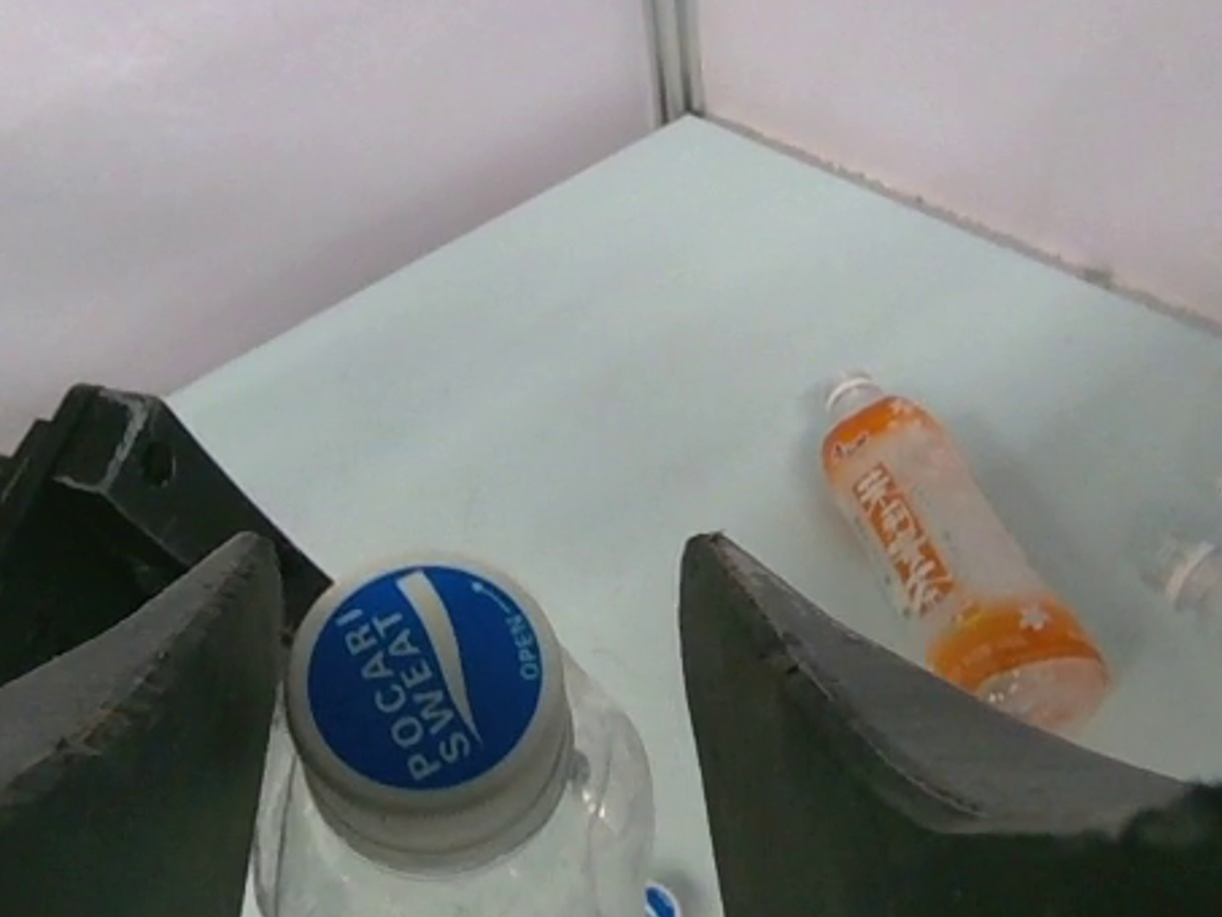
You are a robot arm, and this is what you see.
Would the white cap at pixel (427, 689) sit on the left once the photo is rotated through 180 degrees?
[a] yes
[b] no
b
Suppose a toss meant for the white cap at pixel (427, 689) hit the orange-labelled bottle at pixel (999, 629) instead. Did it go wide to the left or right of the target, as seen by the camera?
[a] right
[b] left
a
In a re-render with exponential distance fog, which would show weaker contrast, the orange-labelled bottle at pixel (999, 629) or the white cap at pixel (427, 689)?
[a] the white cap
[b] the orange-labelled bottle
b
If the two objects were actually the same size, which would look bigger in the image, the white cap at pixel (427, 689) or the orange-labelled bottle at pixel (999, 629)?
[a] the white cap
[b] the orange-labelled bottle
a
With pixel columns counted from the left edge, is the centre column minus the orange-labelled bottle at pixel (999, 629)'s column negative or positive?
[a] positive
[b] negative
b
